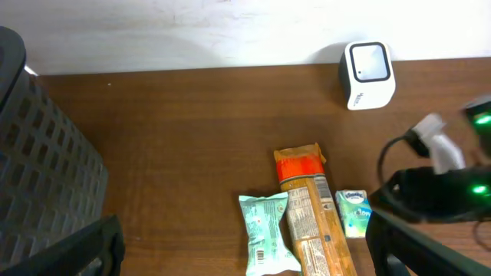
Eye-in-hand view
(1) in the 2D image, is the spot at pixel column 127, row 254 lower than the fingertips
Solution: yes
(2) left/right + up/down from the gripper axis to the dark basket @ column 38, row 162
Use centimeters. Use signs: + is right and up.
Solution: -25.3, -8.5
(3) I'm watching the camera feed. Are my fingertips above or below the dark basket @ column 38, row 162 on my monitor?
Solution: below
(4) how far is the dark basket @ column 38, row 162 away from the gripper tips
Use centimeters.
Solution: 32.5
